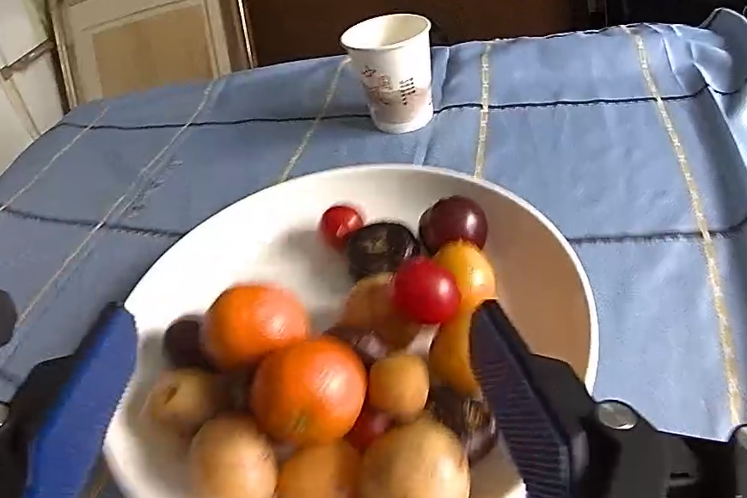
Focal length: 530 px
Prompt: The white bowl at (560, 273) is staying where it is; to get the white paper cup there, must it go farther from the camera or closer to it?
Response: closer

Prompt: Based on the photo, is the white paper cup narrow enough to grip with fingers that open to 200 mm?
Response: yep

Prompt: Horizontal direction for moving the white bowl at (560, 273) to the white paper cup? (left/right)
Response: left

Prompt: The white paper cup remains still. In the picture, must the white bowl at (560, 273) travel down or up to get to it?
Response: up

